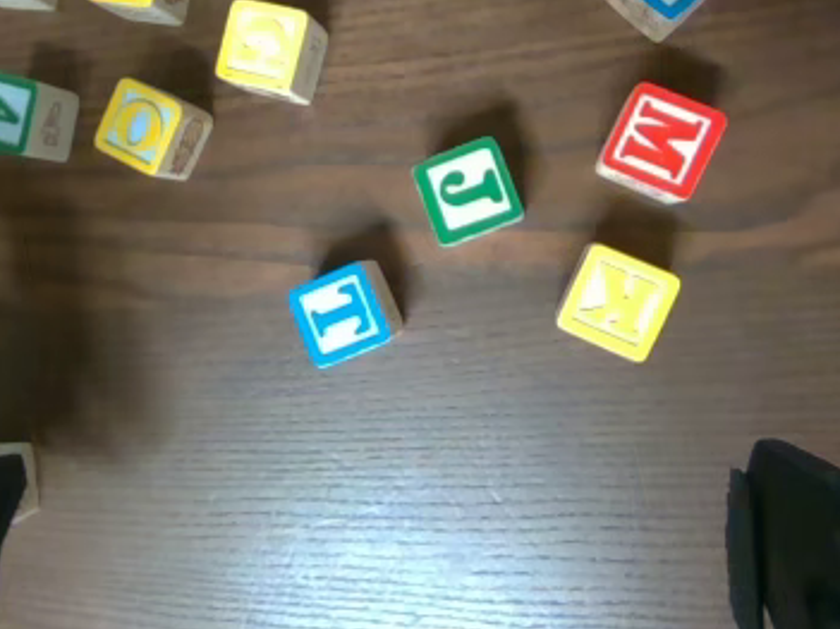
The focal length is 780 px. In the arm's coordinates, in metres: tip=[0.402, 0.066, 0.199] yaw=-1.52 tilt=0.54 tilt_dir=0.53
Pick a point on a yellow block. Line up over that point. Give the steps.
Yellow block: pixel (266, 27)
Spot straight below the gripper: (466, 363)
Gap right in the image ≈ -0.068 m
Gap up in the image ≈ 0.123 m
Image right, in the arm's axes = (cos(yaw), sin(yaw)) = (cos(-1.52), sin(-1.52)) = (0.051, -0.999)
Image up, in the arm's axes = (-sin(yaw), cos(yaw)) = (0.999, 0.051)
Move = gap right × image right + gap up × image up = -0.068 × (0.051, -0.999) + 0.123 × (0.999, 0.051) = (0.119, 0.074) m
Target = tip + move = (0.402, 0.066) + (0.119, 0.074) = (0.521, 0.140) m
Length of the move = √(0.119² + 0.074²) = 0.140 m
Lined up before the move (within 0.02 m)? 0.140 ≥ 0.02, so no
